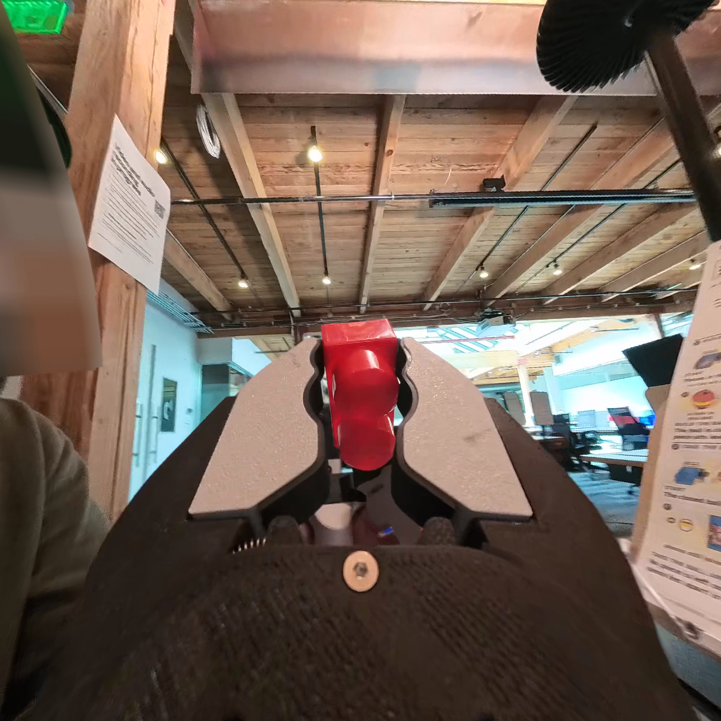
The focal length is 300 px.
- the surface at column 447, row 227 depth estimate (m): 3.922
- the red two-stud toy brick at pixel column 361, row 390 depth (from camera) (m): 0.118
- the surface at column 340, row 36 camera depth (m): 1.368
